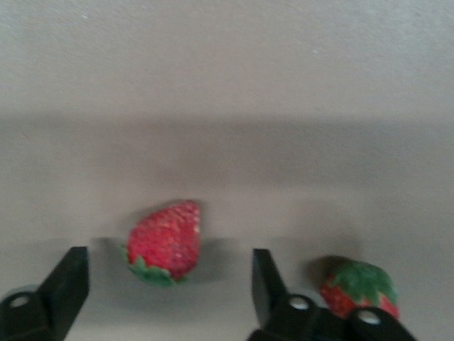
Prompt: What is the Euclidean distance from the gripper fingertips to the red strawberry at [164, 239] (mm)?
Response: 26 millimeters

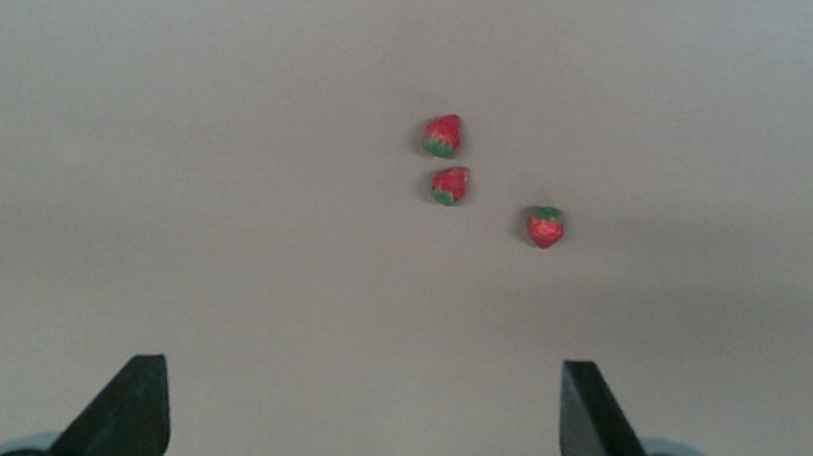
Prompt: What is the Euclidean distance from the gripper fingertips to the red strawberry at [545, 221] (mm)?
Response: 432 millimeters

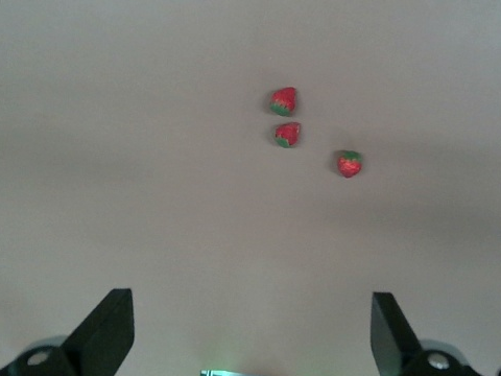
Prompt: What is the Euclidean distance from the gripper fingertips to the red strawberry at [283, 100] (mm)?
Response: 361 millimeters

